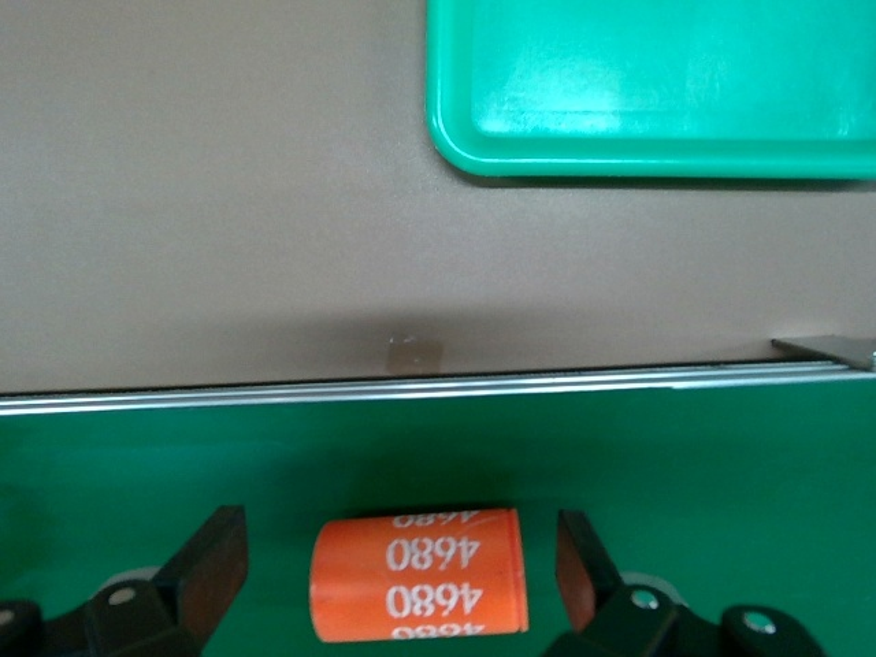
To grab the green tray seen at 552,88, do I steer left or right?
Right, I think.
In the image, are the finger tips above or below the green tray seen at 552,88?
The finger tips appear below the green tray seen at 552,88 in the image.
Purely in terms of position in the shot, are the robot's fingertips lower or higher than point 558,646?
The robot's fingertips are higher in the shot.
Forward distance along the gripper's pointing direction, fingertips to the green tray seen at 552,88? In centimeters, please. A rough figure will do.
Around 12cm to go.
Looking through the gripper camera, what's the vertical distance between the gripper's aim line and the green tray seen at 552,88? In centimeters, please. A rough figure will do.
The green tray seen at 552,88 is 17cm up.
